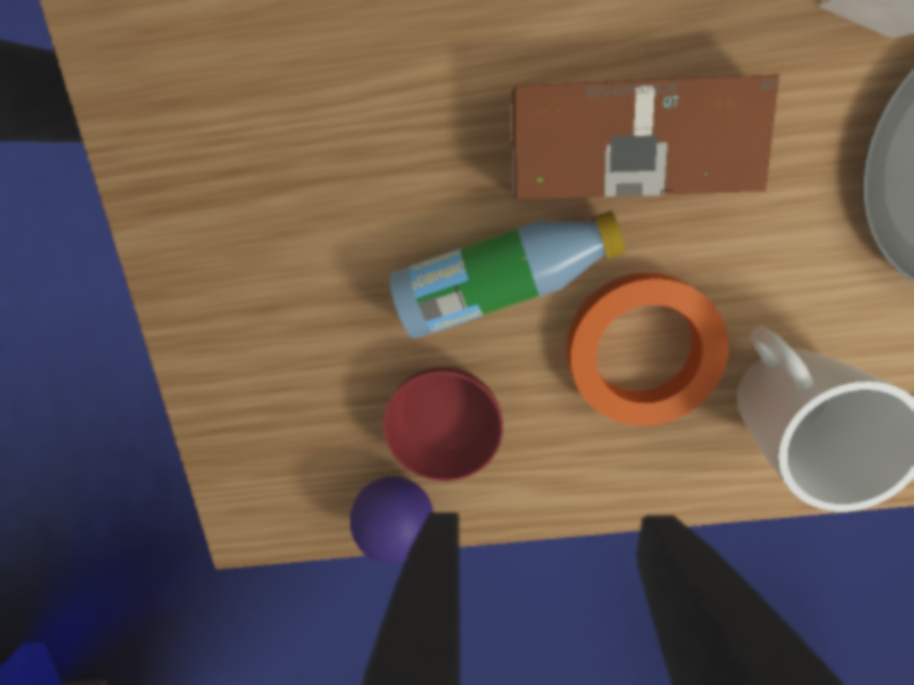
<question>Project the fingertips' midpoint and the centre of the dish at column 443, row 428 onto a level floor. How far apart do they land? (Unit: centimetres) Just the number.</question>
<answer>13.3</answer>
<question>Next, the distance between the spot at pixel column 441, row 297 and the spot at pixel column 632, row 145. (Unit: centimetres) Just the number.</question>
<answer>15.4</answer>
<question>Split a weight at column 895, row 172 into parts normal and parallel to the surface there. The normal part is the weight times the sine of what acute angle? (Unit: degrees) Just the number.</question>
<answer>90</answer>
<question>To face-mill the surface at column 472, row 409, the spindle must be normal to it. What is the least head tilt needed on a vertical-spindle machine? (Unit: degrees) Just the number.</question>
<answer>0</answer>
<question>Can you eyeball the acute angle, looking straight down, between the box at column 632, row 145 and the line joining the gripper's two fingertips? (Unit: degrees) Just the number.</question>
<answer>3</answer>
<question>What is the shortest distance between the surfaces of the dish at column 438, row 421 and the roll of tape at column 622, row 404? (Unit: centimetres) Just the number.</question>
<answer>5.9</answer>
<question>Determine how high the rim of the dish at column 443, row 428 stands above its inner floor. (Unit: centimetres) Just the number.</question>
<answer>3.1</answer>
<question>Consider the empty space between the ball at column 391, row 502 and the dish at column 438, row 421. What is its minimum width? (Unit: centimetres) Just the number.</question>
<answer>1.2</answer>
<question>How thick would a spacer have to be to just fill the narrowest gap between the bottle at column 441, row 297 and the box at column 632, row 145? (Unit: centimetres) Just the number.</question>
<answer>1.1</answer>
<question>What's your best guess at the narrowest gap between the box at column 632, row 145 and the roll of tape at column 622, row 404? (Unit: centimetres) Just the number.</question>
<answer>5.9</answer>
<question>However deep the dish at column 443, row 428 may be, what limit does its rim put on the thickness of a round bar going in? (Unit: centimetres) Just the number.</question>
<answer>8.6</answer>
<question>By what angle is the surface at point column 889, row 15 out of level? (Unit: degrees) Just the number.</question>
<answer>90</answer>
